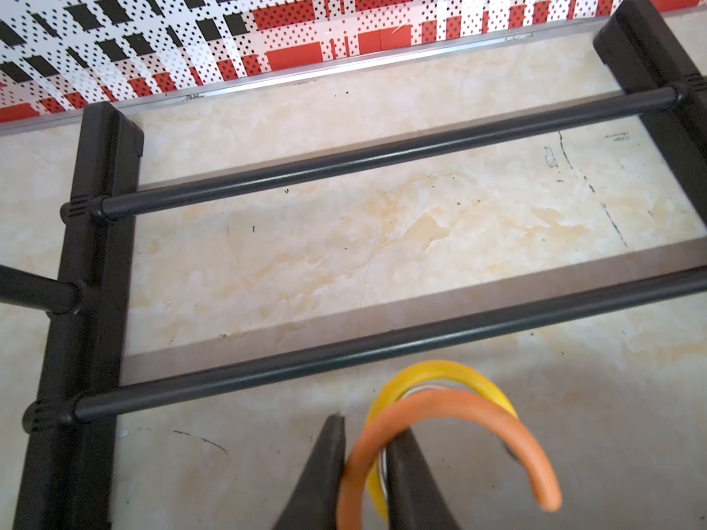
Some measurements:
**Question:** Give me the range from the camera to the spot at (502,274). Give it in centimeters. Digits only.
**Answer:** 25.8

**Question:** how far away is the spot at (222,235) from the camera in this shot
Give it in centimeters. Digits only.
**Answer:** 29.2

**Question:** Which is more close to camera, the spot at (163,88) or the spot at (342,104)?
**Answer:** spot at (342,104)

**Question:** Between the spot at (294,454) and the spot at (361,251), which is at greater depth?
**Answer:** spot at (361,251)

